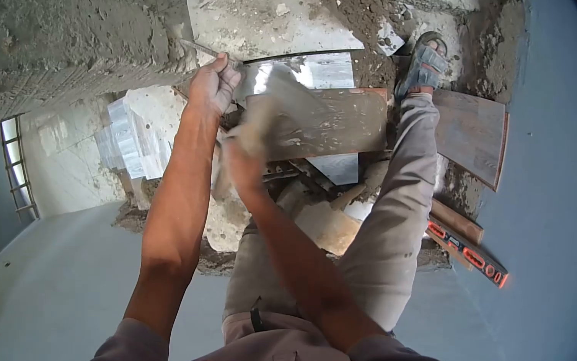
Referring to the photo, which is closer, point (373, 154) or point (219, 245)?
point (373, 154)

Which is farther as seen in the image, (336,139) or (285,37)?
(336,139)

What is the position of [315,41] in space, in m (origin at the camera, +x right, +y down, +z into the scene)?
(0.068, -0.320, 0.472)

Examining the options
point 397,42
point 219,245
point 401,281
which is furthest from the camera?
point 219,245

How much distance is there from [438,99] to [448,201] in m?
0.475

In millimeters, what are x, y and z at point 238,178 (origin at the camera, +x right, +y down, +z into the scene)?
(-80, -3, 371)

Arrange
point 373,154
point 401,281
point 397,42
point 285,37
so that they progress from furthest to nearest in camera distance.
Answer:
point 373,154 → point 397,42 → point 285,37 → point 401,281

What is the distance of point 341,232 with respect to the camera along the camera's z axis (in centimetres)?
97.1

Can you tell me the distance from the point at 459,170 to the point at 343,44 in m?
0.762

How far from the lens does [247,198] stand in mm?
378

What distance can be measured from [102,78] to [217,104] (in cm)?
17.8

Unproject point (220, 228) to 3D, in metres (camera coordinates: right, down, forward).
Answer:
(-0.382, 0.272, 1.267)

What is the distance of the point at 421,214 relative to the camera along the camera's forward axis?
393 mm

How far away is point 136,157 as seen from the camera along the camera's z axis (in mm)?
969

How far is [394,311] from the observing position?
36.9 centimetres

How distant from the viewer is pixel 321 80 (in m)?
0.600

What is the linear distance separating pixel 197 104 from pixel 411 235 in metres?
0.419

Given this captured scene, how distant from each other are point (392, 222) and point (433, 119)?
326 millimetres

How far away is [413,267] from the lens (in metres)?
0.390

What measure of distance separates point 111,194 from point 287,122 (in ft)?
10.118

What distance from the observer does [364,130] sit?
0.657 meters

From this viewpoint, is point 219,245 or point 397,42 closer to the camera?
point 397,42

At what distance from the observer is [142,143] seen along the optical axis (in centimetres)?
93.2
